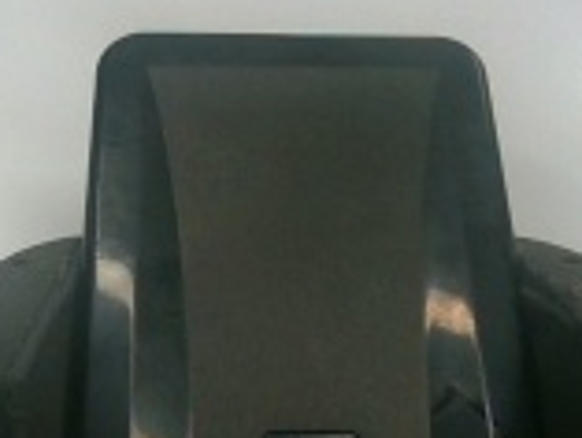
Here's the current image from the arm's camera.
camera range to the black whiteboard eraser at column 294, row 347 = 8.2 cm
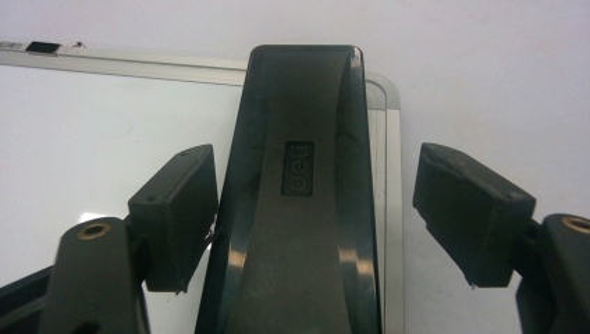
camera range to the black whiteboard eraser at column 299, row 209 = 9.7 cm
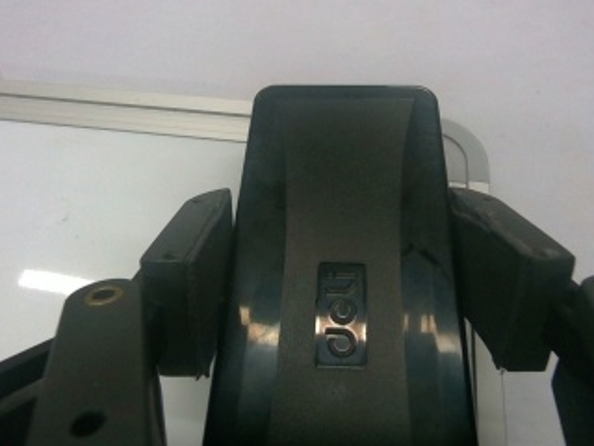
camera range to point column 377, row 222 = 8.4 cm
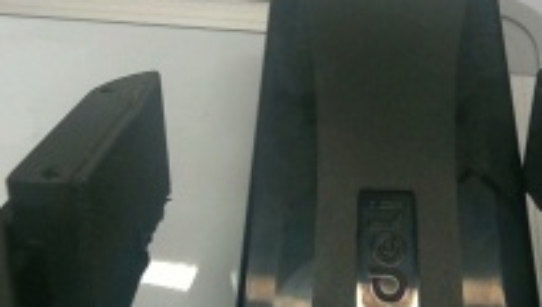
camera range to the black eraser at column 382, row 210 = 10.1 cm
